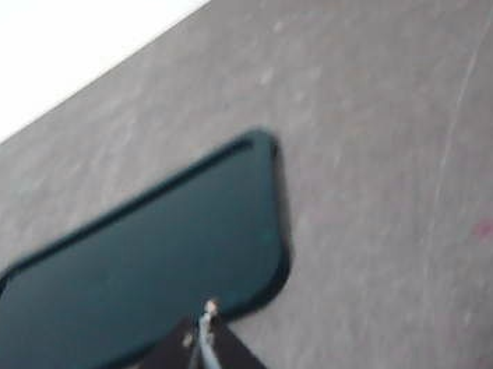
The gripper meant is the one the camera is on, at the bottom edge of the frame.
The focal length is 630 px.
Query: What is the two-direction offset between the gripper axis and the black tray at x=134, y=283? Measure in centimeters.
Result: 4.1 centimetres left / 11.2 centimetres down
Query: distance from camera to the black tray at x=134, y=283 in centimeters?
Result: approx. 39.3 centimetres
